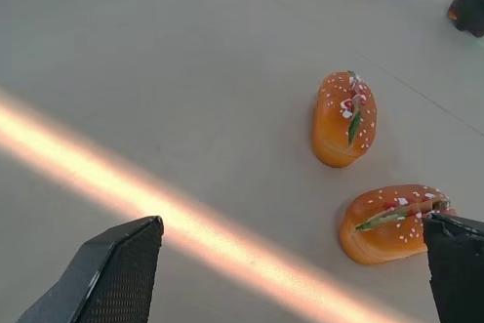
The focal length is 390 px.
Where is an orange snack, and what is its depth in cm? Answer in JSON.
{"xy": [344, 118], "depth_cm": 25.0}
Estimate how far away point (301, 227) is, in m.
0.225
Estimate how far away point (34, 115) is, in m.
0.212
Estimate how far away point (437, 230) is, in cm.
9.0
